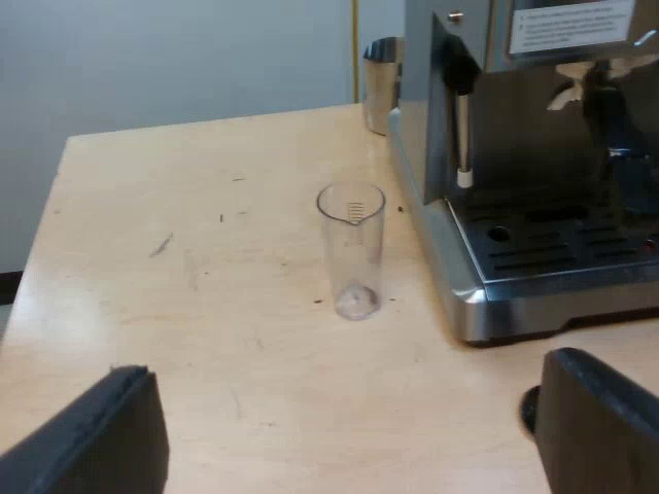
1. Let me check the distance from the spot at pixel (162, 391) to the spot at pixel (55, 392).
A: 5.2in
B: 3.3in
B
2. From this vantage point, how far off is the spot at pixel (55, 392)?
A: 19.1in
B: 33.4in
A
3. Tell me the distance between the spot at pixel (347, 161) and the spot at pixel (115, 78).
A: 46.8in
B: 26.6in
B
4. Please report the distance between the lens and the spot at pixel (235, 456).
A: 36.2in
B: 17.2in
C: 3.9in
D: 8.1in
B
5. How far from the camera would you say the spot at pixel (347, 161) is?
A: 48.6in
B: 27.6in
B
